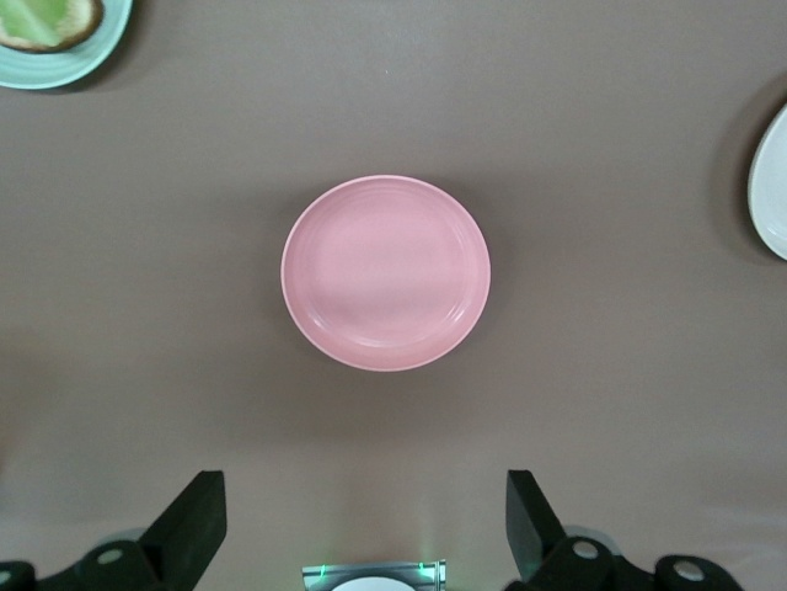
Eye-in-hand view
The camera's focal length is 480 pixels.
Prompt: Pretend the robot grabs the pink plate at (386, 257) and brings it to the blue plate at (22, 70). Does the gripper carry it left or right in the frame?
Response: left

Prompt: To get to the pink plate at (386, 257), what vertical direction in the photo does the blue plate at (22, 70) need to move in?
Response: down

